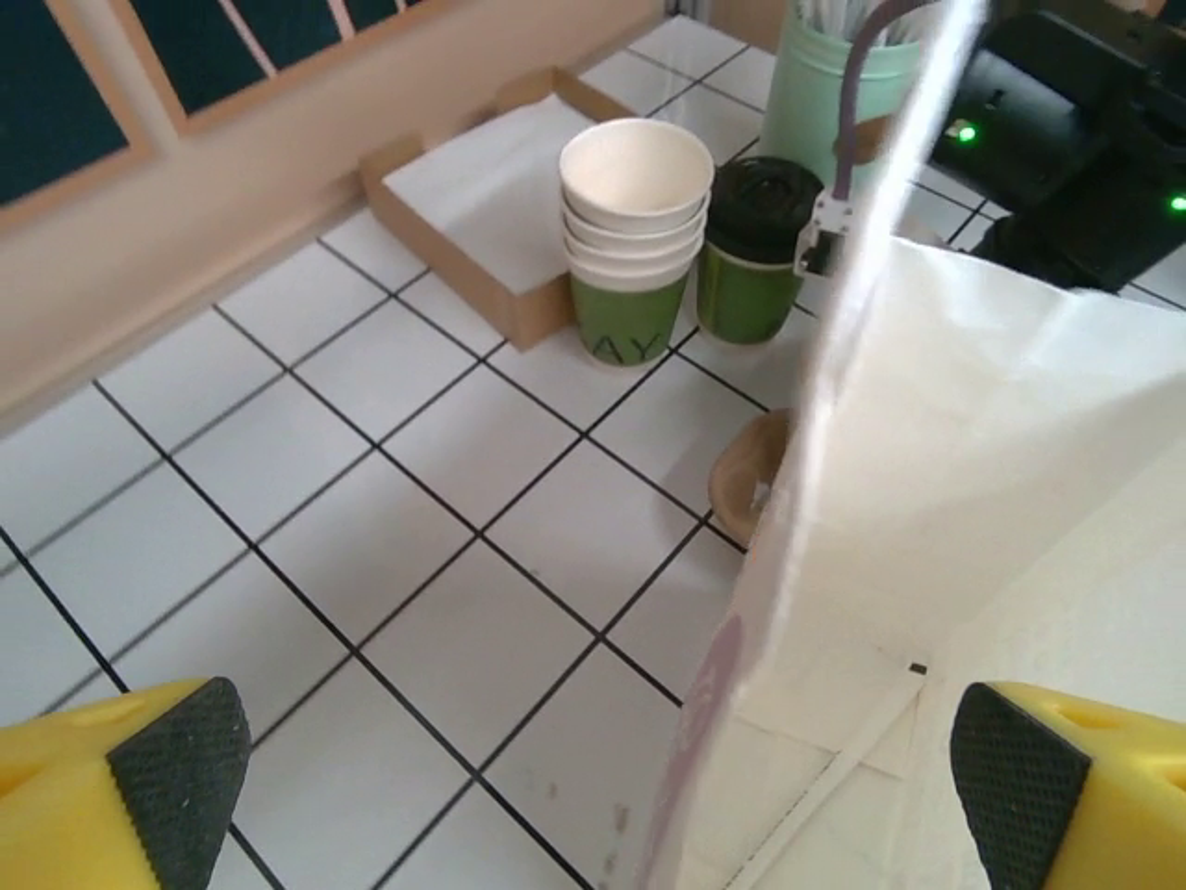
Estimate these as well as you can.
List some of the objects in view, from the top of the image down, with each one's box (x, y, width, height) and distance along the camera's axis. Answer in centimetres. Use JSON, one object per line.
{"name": "mint green canister", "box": [760, 2, 161, 187], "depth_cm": 54.7}
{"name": "cardboard tray", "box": [360, 69, 277, 281], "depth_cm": 51.7}
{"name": "white paper bag", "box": [384, 95, 211, 200], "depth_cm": 59.1}
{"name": "green paper cup", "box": [558, 119, 157, 115], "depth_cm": 44.1}
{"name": "mint green canister", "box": [697, 158, 126, 187], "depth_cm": 47.2}
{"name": "green paper cup", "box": [561, 197, 147, 61], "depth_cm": 41.6}
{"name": "green paper cup", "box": [697, 243, 105, 102], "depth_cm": 49.2}
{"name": "green paper cup", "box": [571, 269, 117, 98], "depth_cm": 48.0}
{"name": "brown bowl", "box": [708, 410, 85, 137], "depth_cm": 46.6}

